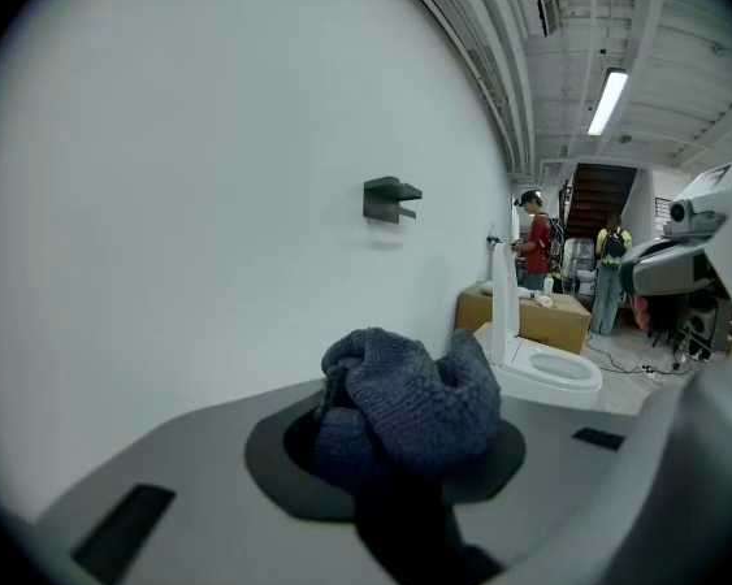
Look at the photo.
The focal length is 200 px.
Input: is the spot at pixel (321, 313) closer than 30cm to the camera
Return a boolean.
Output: false
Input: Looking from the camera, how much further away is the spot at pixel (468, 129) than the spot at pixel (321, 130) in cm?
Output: approx. 69cm
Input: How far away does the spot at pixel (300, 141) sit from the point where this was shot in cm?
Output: approx. 35cm
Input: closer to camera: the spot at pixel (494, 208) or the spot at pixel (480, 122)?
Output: the spot at pixel (480, 122)
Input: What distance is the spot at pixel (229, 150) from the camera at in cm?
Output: approx. 26cm
